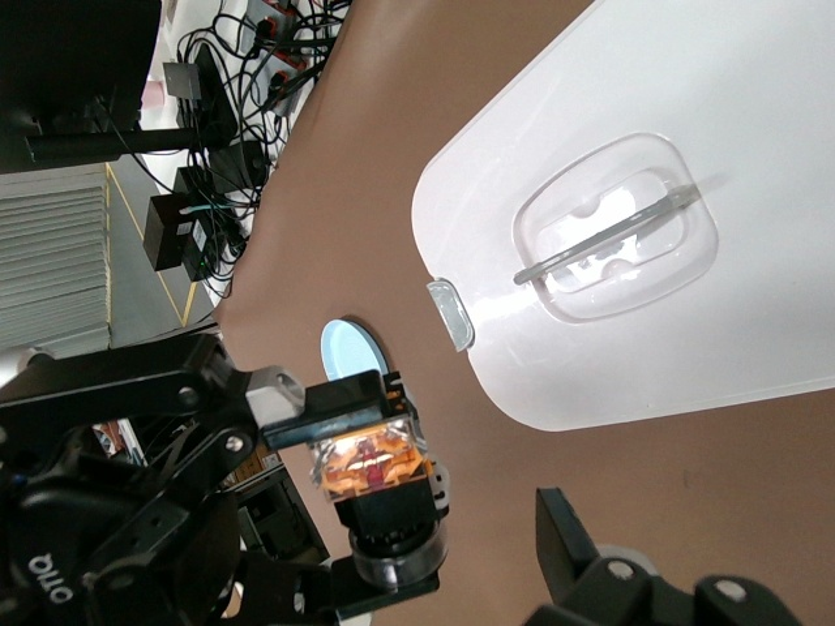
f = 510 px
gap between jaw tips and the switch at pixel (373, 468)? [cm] 1.5 cm
